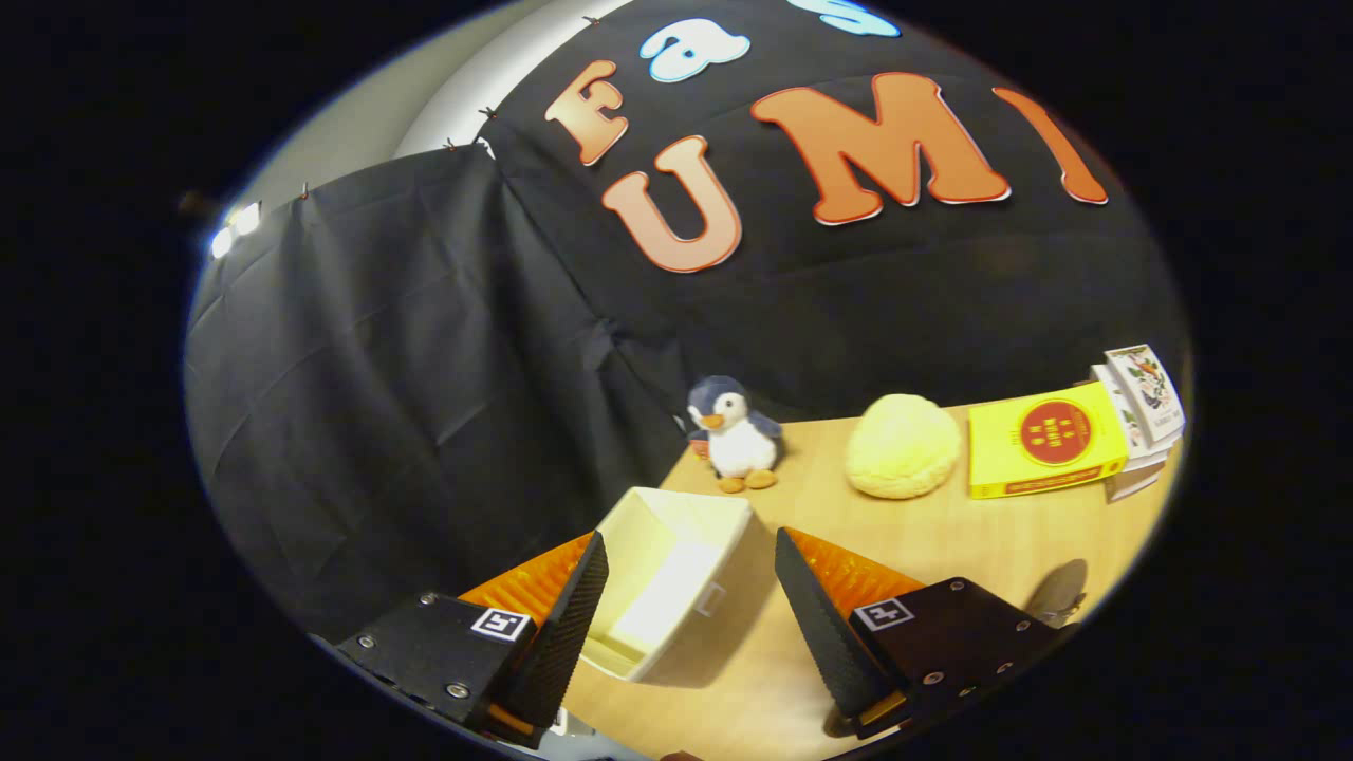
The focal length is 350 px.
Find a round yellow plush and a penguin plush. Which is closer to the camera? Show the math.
Round yellow plush: at (904, 440), depth: about 38.4 cm
Penguin plush: at (744, 431), depth: about 57.5 cm
Comparison: 38.4 < 57.5
Closer to the camera: round yellow plush
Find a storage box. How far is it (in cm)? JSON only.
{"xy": [669, 530], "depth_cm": 50.6}
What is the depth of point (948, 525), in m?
0.335
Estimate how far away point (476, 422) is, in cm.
72.8
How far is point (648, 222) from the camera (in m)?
0.678
